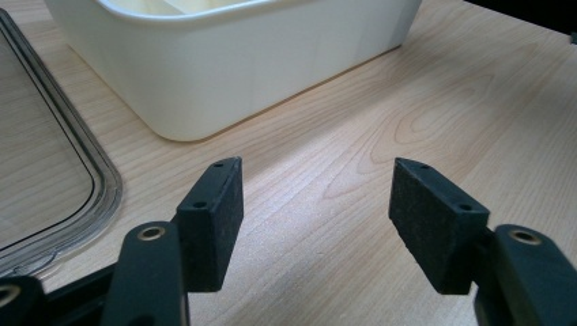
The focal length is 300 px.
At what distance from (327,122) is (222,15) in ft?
0.336

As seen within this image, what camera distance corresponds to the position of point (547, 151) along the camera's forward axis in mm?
215

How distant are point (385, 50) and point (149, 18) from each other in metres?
0.237

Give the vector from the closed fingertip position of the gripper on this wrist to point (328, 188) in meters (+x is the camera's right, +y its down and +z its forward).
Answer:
(0.013, 0.007, 0.054)

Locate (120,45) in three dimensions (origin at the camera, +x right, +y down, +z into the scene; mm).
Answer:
(-80, -56, 139)

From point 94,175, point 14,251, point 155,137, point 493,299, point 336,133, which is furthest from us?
point 336,133

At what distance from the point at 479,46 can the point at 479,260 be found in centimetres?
36.2

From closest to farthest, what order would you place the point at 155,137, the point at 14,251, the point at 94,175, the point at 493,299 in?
1. the point at 493,299
2. the point at 14,251
3. the point at 94,175
4. the point at 155,137

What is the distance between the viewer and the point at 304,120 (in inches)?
8.19

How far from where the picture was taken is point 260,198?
0.514 ft

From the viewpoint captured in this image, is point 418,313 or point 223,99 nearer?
point 418,313

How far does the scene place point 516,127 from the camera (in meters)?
0.233

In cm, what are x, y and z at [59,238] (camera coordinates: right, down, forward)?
(-10.0, 3.3, 12.7)

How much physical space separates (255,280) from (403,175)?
77mm

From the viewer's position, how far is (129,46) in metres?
0.134

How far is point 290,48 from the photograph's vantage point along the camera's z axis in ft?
0.601

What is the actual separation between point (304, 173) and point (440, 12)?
0.386 meters

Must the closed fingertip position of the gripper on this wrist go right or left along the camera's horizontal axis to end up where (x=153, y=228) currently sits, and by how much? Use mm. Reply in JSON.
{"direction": "left", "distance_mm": 40}

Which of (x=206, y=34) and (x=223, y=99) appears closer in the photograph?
(x=206, y=34)

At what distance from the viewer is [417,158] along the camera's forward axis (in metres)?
0.193

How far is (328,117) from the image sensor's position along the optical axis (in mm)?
214

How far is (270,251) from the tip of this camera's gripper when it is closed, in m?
0.045

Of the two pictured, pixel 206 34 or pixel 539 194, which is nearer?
pixel 206 34

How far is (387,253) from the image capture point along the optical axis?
14.2 cm

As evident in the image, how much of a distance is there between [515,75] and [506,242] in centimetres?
31.8

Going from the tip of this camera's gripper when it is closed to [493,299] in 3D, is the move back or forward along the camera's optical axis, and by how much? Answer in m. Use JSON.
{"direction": "back", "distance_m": 0.051}

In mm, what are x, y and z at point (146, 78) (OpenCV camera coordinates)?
(-70, -42, 145)
